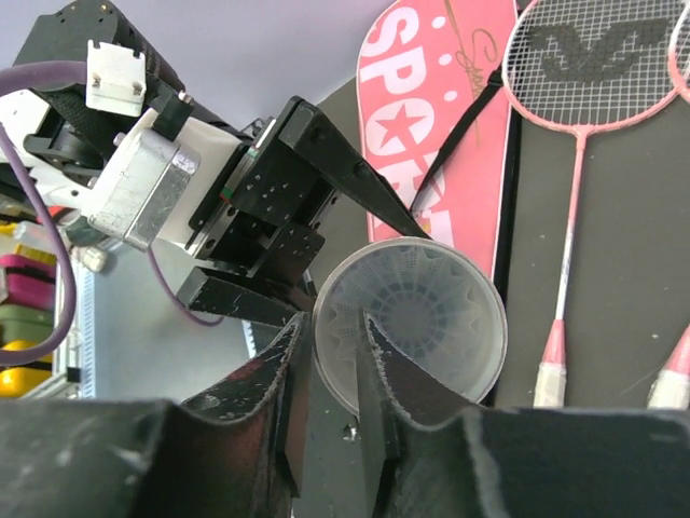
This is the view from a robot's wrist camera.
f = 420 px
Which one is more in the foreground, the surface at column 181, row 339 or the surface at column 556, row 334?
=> surface at column 556, row 334
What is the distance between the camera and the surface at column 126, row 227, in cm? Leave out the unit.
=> 15.3
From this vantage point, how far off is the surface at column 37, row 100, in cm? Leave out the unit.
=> 30.5
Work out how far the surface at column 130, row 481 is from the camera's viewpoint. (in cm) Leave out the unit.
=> 3.0
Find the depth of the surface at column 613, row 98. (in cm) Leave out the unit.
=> 47.2
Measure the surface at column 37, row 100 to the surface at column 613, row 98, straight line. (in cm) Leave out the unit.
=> 55.9
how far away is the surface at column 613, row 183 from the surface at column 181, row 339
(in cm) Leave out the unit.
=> 64.4
